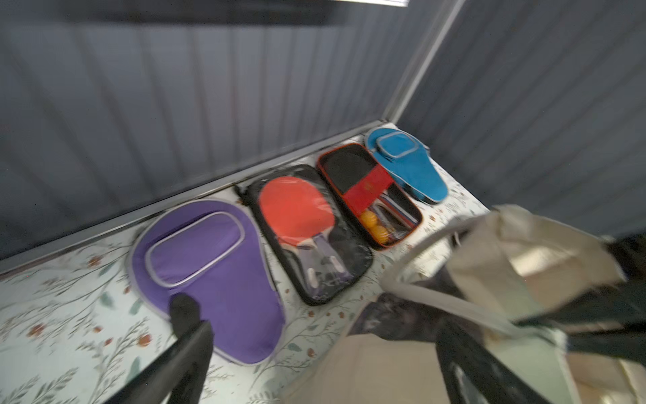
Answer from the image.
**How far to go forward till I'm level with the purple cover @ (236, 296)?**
20.1 cm

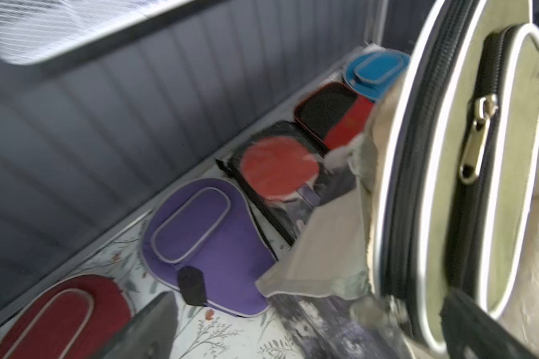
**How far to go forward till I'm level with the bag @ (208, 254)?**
28.5 cm

